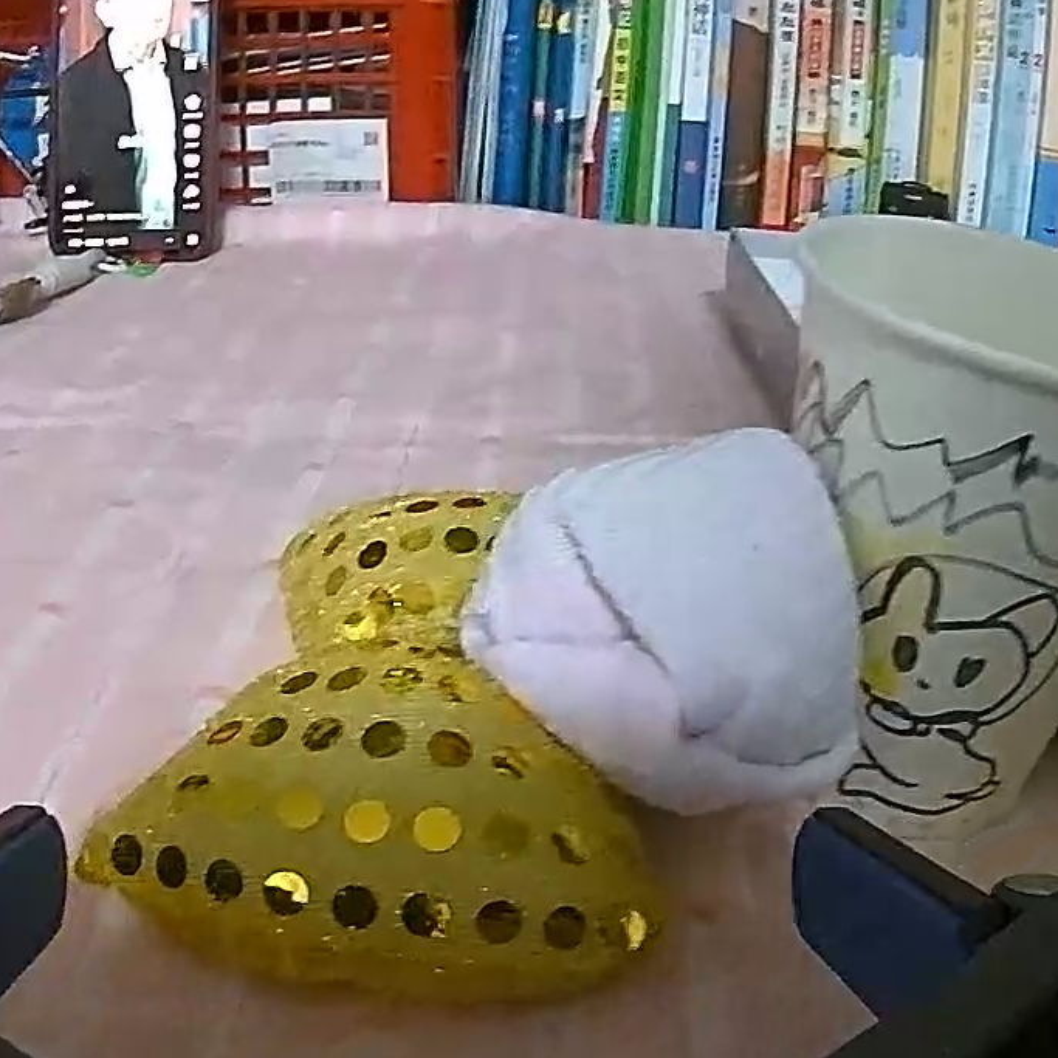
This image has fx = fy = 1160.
1. Would a person facing the camera need to reach to their left to get the phone?
no
2. If a flash went off at the camera, which object would its light reach first, the pale lilac stuffed toy or the phone?
the pale lilac stuffed toy
3. Which way, left or right, should the view swing so the shot moves off the pale lilac stuffed toy and onto the phone?
left
4. Suppose a light puff of air blows the yellow sequined bow slightly toward the camera's left. Do the yellow sequined bow and the pale lilac stuffed toy end up closer together or further apart?
further apart
5. Suppose the planner mirrors the frame horizontally. Which side, right or left, holds the drawn-on paper cup?
left
6. If this image were projected onto a thin translucent screen, which side of the drawn-on paper cup would the yellow sequined bow seem to be on, right or left, to someone standing behind the screen?
right
